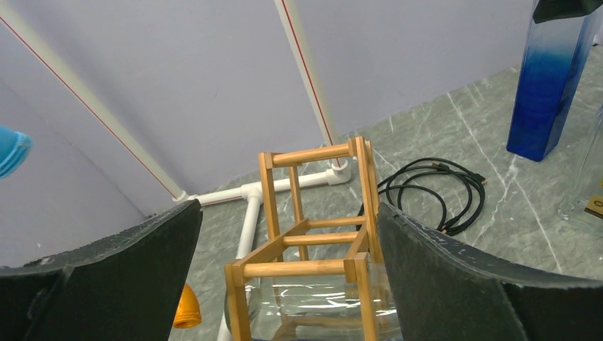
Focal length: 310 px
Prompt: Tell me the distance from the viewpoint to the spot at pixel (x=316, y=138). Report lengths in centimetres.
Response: 74.6

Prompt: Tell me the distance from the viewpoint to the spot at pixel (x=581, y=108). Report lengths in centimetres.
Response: 58.0

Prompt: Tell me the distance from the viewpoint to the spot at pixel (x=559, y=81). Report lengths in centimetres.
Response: 42.4

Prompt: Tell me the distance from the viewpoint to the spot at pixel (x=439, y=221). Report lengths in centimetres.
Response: 51.1

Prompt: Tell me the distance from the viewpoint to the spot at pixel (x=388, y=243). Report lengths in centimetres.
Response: 13.1

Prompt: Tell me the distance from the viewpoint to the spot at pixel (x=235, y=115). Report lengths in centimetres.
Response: 66.7

